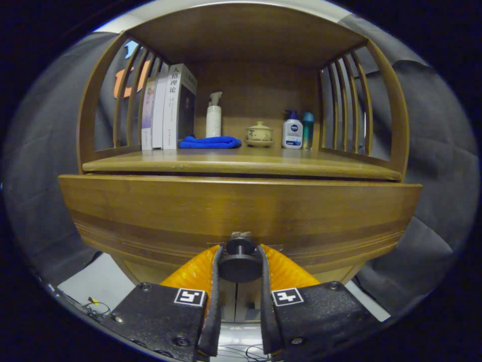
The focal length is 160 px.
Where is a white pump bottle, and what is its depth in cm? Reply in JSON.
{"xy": [213, 116], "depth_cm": 42.5}
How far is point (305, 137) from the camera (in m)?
0.472
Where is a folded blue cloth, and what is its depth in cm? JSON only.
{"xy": [210, 143], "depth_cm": 35.8}
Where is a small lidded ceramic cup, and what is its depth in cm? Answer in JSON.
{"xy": [259, 132], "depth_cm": 41.1}
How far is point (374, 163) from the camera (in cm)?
23.5
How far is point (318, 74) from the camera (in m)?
0.393
